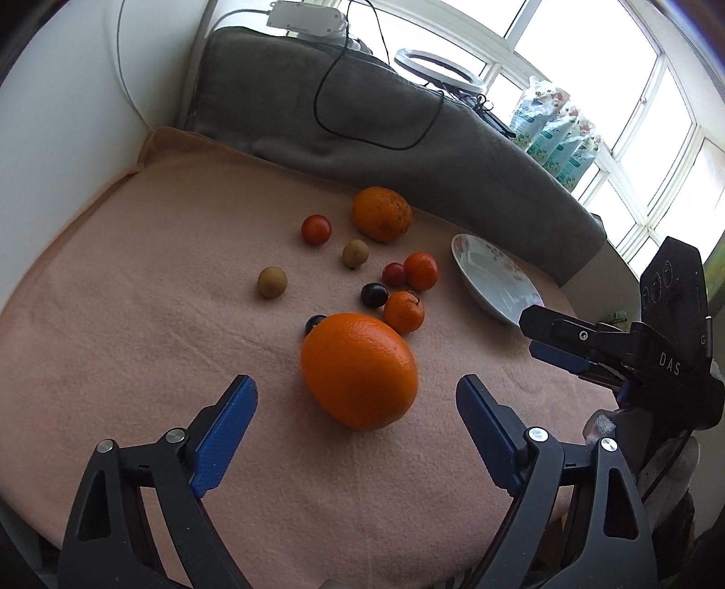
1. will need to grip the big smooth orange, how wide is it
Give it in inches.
I'd put it at 2.8 inches.
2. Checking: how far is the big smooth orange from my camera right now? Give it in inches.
Depth: 5.5 inches.
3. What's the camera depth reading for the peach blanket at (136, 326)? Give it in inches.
It's 5.7 inches away.
